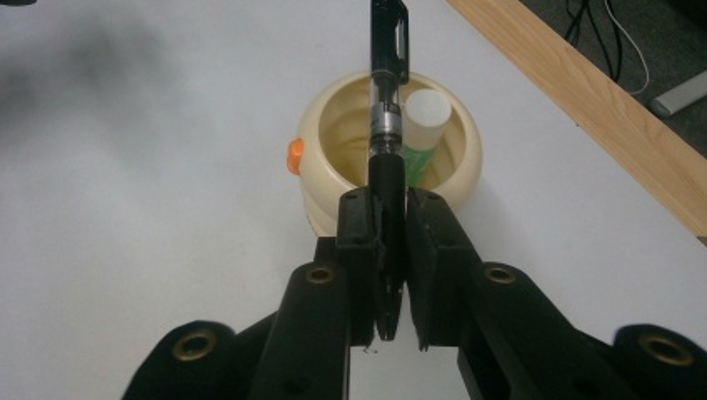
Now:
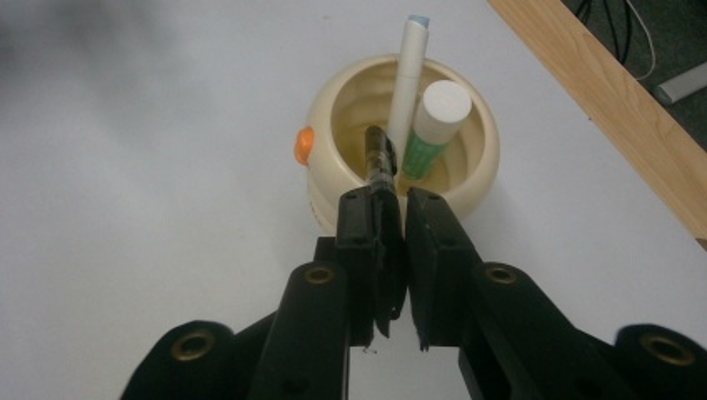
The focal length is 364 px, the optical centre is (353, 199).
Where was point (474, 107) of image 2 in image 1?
[454, 112]
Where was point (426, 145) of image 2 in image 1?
[413, 152]
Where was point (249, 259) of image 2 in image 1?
[250, 274]
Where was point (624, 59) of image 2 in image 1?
[618, 75]
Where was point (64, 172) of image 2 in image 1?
[74, 199]
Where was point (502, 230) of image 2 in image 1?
[498, 235]
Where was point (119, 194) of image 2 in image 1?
[125, 217]
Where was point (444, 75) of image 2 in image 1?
[424, 85]
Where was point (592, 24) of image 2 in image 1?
[583, 44]
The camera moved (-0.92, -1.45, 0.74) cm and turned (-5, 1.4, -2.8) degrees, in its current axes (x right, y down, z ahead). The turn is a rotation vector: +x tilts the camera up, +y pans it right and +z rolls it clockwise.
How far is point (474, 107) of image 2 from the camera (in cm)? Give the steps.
In image 1: (454, 112)
Lens distortion: small
Corrected for the turn = (454, 112) rotated by (5, -1.4, 2.8) degrees = (452, 83)
Shift in y = 83 - 107 = -24 px
Pixels from centre = 83 - 199 = -116 px
Depth = (focal length * move down - pixels from centre * move ahead) / shift = (364 * (-1.45) - (-116) * 0.74) / (-24) = (-527.8 - (-85.84)) / (-24) = -441.96 / (-24) = 18.4 cm
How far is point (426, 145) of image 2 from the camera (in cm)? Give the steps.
In image 1: (413, 152)
Lens distortion: small
Corrected for the turn = (413, 152) rotated by (5, -1.4, 2.8) degrees = (408, 122)
Shift in y = 122 - 145 = -23 px
Pixels from centre = 122 - 199 = -77 px
Depth = (focal length * move down - pixels from centre * move ahead) / shift = (364 * (-1.45) - (-77) * 0.74) / (-23) = (-527.8 - (-56.98)) / (-23) = -470.82 / (-23) = 20.5 cm
